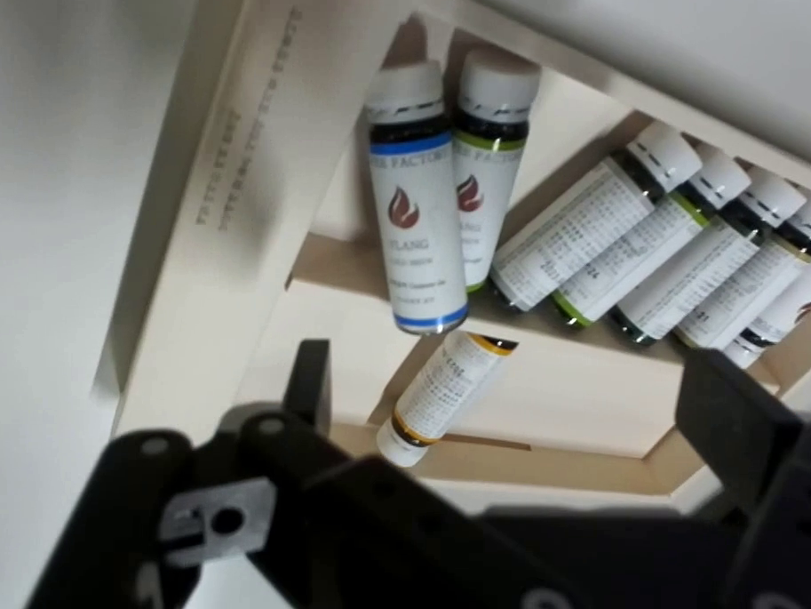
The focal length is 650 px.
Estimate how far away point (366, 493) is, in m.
0.090
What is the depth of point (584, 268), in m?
0.237
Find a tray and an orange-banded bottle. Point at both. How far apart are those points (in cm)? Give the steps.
Tray: pixel (197, 262), depth ≈ 18.7 cm
Orange-banded bottle: pixel (446, 387), depth ≈ 25.6 cm
Offset in the image plane ≈ 9.0 cm
Depth offset = 25.6 - 18.7 = 6.9 cm
Total distance = √(offset in the image plane² + depth offset²) = √(9.0² + 6.9²) = 11.3 cm
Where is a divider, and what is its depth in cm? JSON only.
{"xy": [339, 262], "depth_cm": 21.9}
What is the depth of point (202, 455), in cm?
11.4
